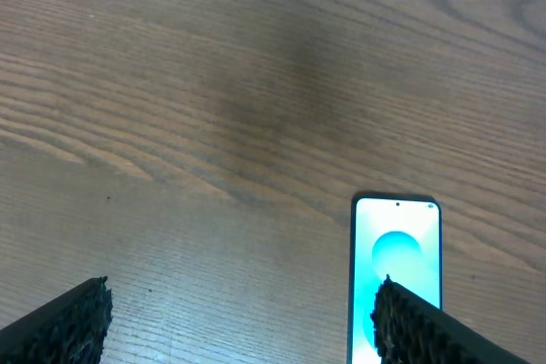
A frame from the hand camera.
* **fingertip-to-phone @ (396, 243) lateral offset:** 129 mm right
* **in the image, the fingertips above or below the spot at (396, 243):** below
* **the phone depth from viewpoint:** 278 mm
